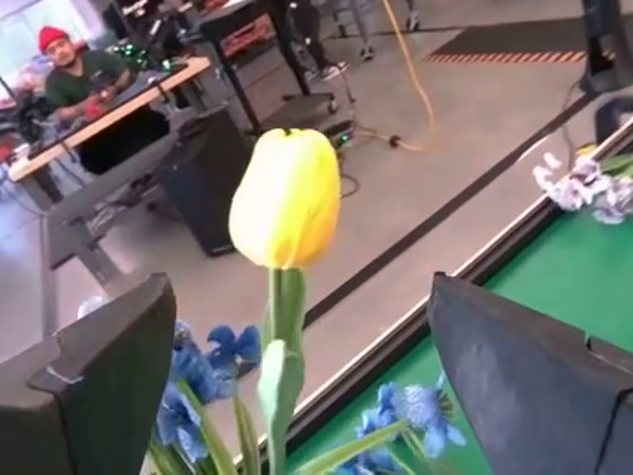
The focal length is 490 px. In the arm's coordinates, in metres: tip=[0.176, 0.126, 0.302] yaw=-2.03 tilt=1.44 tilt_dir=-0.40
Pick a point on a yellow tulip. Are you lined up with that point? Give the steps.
Yellow tulip: at (285, 199)
Spot straight below the gripper: below the image
Offset right in the image ≈ -0.001 m
Offset up in the image ≈ 0.036 m
Image right, in the arm's axes = (cos(yaw), sin(yaw)) = (cos(-2.03), sin(-2.03)) = (-0.443, -0.896)
Image up, in the arm's axes = (-sin(yaw), cos(yaw)) = (0.896, -0.443)
Move = offset right × image right + offset up × image up = -0.001 × (-0.443, -0.896) + 0.036 × (0.896, -0.443) = (0.033, -0.015) m
Goal = tip + move = (0.176, 0.126) + (0.033, -0.015) = (0.209, 0.111) m
Distance to move = √(0.033² + (-0.015)²) = 0.036 m
Lined up (within 0.02 m)? 0.036 ≥ 0.02, so no
